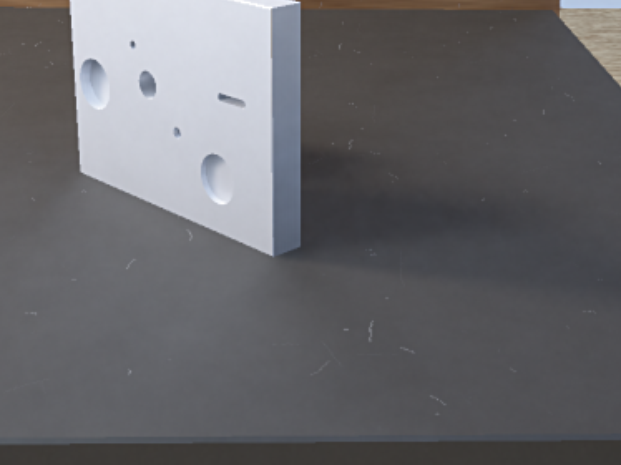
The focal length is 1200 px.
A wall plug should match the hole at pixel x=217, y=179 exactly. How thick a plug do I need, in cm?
3 cm

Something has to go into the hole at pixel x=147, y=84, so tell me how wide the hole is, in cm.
2 cm

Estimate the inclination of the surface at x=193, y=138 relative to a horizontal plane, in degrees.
90 deg

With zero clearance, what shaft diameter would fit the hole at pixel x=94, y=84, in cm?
4 cm

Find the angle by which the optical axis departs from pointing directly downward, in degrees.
67 deg

